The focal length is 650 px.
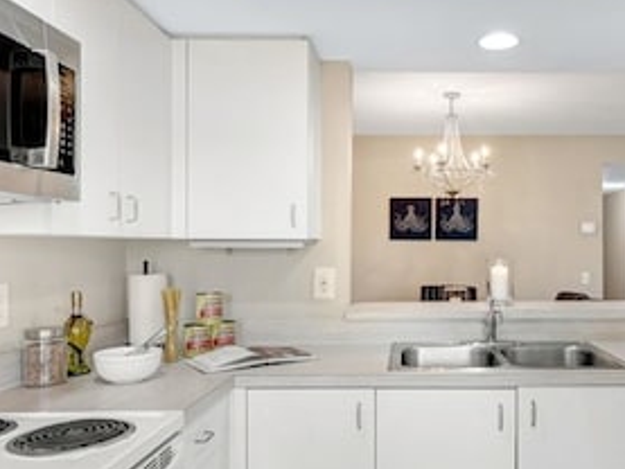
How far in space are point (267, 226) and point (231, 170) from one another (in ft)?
0.84

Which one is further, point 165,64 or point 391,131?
point 391,131

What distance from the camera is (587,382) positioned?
6.73ft

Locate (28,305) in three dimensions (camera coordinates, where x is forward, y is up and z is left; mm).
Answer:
(2142, -218, 844)

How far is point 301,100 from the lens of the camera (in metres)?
2.55

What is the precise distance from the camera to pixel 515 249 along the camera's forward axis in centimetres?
645

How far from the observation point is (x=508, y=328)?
8.89 ft

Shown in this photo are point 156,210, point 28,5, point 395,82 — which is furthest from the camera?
point 395,82

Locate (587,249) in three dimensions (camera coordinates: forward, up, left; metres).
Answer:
(6.32, -0.15, -2.85)

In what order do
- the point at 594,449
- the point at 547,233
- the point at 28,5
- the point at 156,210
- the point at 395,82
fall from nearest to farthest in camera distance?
the point at 28,5 → the point at 594,449 → the point at 156,210 → the point at 395,82 → the point at 547,233

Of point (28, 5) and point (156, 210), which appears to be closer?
point (28, 5)

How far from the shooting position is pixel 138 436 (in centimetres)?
156

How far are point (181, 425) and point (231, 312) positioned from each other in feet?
3.78

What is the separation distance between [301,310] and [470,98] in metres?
2.64

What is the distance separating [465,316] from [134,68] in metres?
1.59

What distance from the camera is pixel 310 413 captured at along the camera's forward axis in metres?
2.19

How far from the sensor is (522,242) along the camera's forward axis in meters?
6.43

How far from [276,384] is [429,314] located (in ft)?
2.70

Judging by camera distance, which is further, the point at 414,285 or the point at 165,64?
the point at 414,285

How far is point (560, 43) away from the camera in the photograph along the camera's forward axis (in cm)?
247

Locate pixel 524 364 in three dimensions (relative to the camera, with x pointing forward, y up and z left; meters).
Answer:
(2.66, -0.55, -0.91)

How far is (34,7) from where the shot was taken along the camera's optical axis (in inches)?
65.6

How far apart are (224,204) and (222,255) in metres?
0.38
